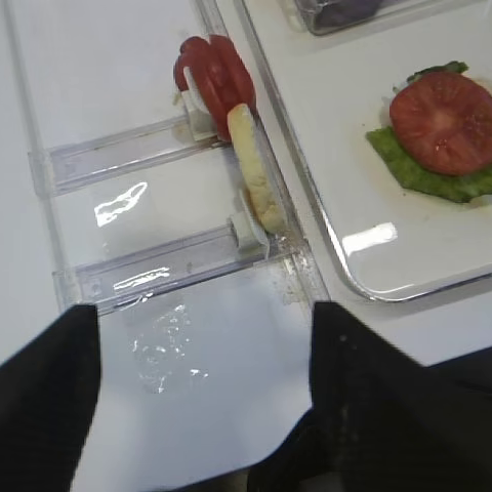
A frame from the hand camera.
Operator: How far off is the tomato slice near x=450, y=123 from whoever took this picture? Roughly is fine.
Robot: Close to 0.35 m.
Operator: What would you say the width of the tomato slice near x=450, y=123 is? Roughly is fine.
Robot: Looks like 0.08 m.
